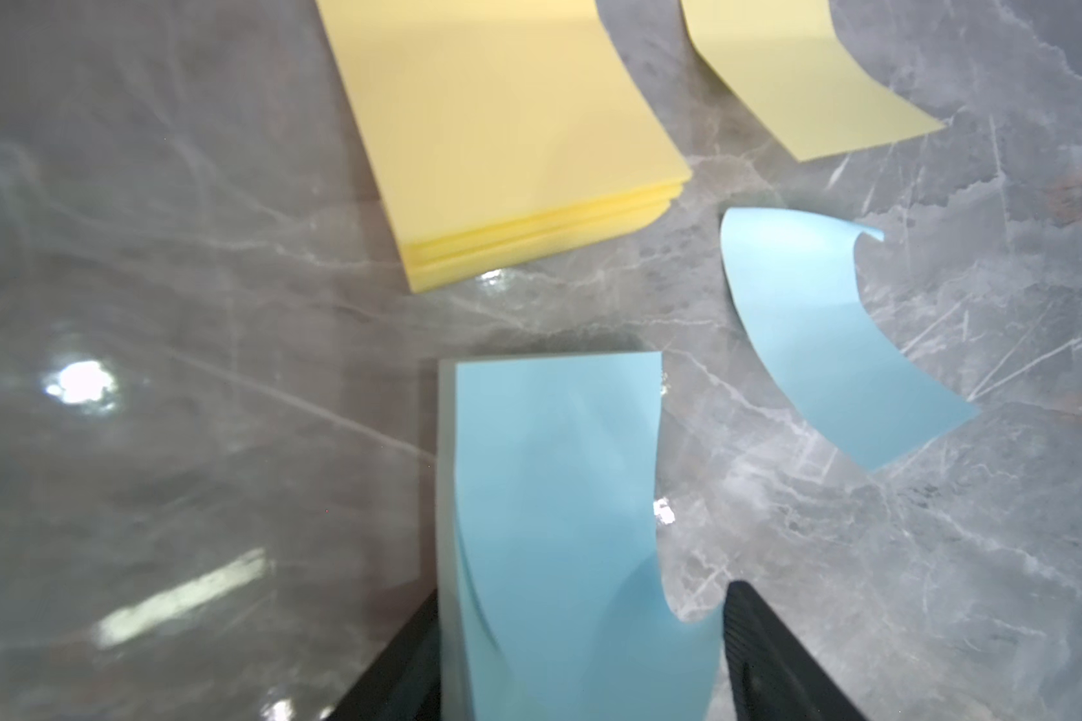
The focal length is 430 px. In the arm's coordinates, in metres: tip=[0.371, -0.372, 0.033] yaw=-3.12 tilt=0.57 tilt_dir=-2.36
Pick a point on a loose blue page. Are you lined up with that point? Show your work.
Loose blue page: pixel (828, 341)
Spot straight below the gripper: (570, 569)
Offset right in the picture ≈ 0.084 m
Offset up in the picture ≈ 0.051 m
Picture right, in the arm's axes = (cos(yaw), sin(yaw)) = (cos(-3.12), sin(-3.12)) = (-1.000, -0.022)
Picture up, in the arm's axes = (-sin(yaw), cos(yaw)) = (0.022, -1.000)
Move = offset right × picture right + offset up × picture up = 0.084 × (-1.000, -0.022) + 0.051 × (0.022, -1.000) = (-0.083, -0.053) m
New position = tip + move = (0.371, -0.372) + (-0.083, -0.053) = (0.288, -0.425) m
Length of the move = √((-0.083)² + (-0.053)²) = 0.098 m
Lined up (within 0.02 m)? 0.098 ≥ 0.02, so no
